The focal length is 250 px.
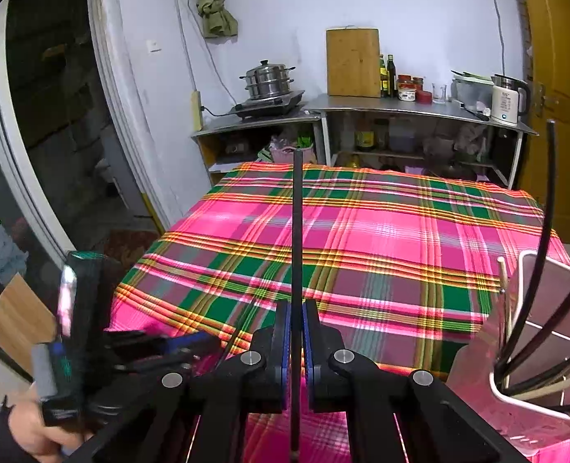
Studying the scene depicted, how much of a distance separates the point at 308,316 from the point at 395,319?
0.187 meters

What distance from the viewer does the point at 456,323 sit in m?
0.218

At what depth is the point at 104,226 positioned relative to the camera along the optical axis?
2.079 meters

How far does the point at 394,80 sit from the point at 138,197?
1.924 metres

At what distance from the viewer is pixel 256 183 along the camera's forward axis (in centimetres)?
56.4

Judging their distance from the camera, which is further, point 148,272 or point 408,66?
point 408,66

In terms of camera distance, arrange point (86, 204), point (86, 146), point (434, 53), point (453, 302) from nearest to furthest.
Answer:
1. point (453, 302)
2. point (434, 53)
3. point (86, 146)
4. point (86, 204)

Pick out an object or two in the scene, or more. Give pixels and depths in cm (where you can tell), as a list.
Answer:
- steamer pot (268,80): 116.2 cm
- white kettle (505,103)
- table stand metal shelves (378,109): 97.2 cm
- pink utensil holder (482,401): 9.1 cm
- cutting board (353,62): 117.4 cm
- yellow door (563,91)

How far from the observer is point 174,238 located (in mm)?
439

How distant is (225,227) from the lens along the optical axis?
43.6 centimetres

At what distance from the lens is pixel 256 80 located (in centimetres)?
117.4

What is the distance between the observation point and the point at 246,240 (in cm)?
39.7

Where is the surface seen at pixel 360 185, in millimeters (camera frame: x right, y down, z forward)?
(146, -91, 476)

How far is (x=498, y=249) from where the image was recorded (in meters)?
0.277

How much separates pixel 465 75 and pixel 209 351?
4.916ft

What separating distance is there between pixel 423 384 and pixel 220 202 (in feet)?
1.654

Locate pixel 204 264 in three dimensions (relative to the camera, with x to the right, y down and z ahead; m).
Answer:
(-0.123, 0.049, 0.373)

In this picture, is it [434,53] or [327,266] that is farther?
[434,53]
